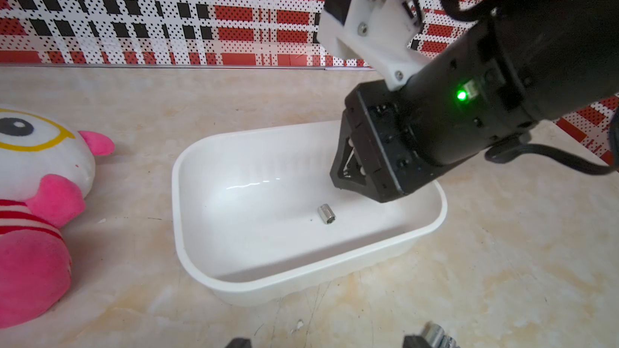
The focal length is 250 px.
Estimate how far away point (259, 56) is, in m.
0.554
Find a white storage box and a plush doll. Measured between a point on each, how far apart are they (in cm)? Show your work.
White storage box: pixel (258, 247), depth ≈ 25.9 cm
Plush doll: pixel (27, 163), depth ≈ 19.4 cm
Offset across the image ≈ 17.5 cm
Depth offset = 25.9 − 19.4 = 6.5 cm
Total distance = √(offset across the image² + depth offset²) = √(17.5² + 6.5²) = 18.7 cm
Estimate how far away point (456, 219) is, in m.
0.331
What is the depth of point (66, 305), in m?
0.205
